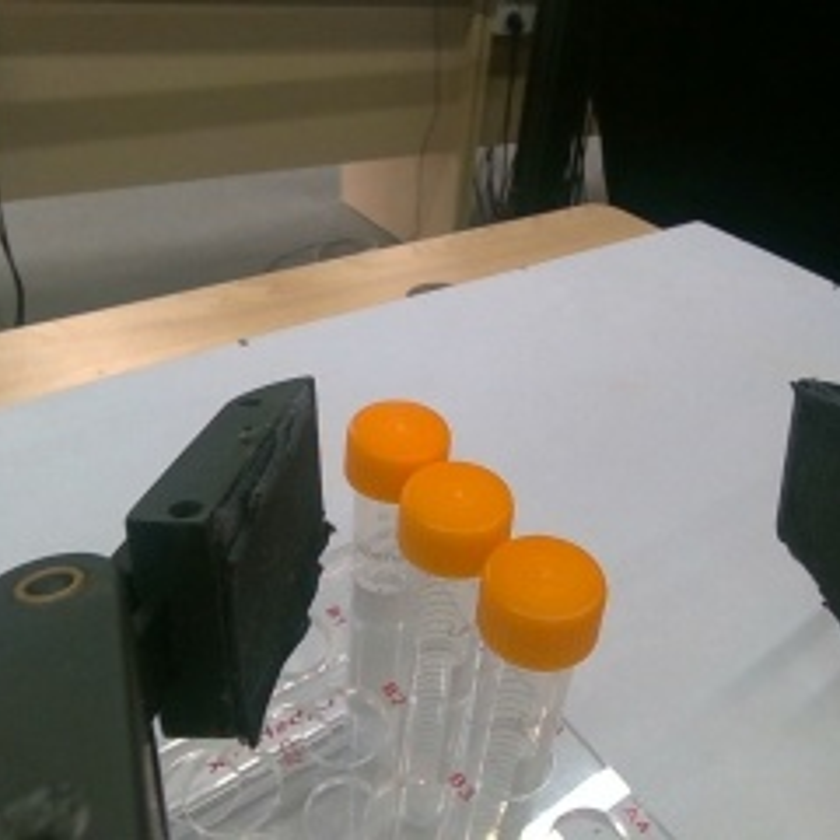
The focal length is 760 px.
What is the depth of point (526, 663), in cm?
12.1
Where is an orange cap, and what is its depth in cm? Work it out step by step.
Position in the image: (540, 603)
Edge pixels: (529, 665), (553, 542)
Size in the image = √((553 − 529)² + (665 − 542)²) = 125 px
Real size ≈ 2.1 cm
Distance = focal length × real size / size in the image = 760 × 2.1 / 125 = 12.8 cm
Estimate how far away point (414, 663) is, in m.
0.164
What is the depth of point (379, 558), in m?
0.160
